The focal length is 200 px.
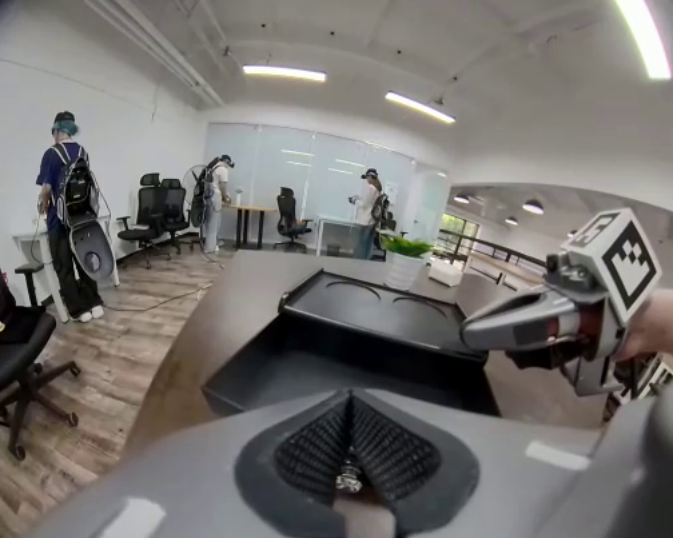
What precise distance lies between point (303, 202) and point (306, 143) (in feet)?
3.796

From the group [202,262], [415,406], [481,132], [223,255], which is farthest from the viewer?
[481,132]

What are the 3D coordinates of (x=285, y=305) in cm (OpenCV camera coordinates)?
(-5.9, 4.0, 22.3)

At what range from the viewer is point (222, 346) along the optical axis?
0.759 ft

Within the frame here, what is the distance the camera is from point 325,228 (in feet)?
12.784

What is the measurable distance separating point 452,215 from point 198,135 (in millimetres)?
5904

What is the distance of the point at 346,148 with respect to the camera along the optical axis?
12.421 ft

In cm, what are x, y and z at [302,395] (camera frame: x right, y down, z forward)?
(-3.6, 13.0, 18.2)

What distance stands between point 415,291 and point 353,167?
3.984 metres

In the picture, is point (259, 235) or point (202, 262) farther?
point (259, 235)

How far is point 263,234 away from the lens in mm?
3864

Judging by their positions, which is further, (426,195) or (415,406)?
(426,195)

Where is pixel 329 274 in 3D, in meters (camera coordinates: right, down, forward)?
(-0.012, 0.009, 0.341)

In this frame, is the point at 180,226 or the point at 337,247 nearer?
the point at 180,226

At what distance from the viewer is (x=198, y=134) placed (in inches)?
123.29

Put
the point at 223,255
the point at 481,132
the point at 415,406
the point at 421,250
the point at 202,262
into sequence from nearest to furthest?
1. the point at 415,406
2. the point at 421,250
3. the point at 202,262
4. the point at 223,255
5. the point at 481,132

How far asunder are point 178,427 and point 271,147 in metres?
4.384

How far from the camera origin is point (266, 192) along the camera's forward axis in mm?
3761

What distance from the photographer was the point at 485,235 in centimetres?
447.7

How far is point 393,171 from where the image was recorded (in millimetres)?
4047

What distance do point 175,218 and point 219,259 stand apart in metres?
1.127

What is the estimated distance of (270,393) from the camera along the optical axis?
179mm

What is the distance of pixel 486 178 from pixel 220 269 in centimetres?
480.0
